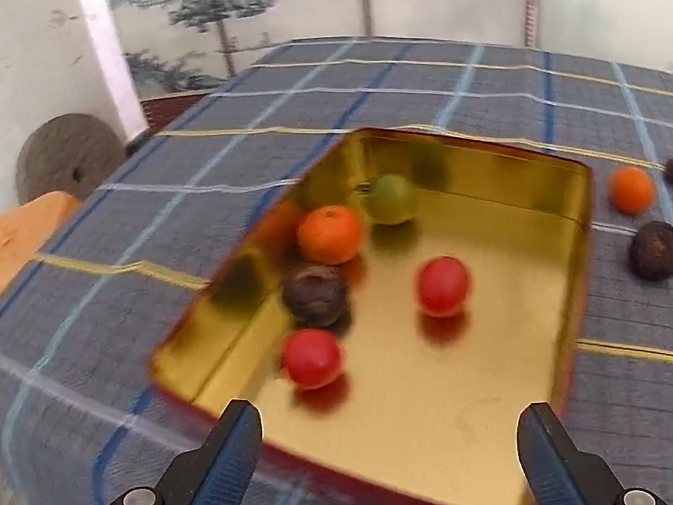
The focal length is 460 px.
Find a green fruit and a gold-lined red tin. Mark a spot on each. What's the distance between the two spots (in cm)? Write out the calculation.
Green fruit: at (390, 198), depth ≈ 29.6 cm
Gold-lined red tin: at (542, 200), depth ≈ 30.8 cm
Difference across the image ≈ 10.8 cm
Depth difference = 30.8 - 29.6 = 1.2 cm
Total distance = sqrt(difference across the image^2 + depth difference^2) = sqrt(10.8^2 + 1.2^2) = 10.9 cm
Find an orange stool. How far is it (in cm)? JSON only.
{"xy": [6, 251], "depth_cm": 64.4}
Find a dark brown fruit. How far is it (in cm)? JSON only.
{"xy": [317, 293], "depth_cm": 24.8}
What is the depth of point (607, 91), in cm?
48.2
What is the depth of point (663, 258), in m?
0.252
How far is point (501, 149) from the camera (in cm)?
29.3
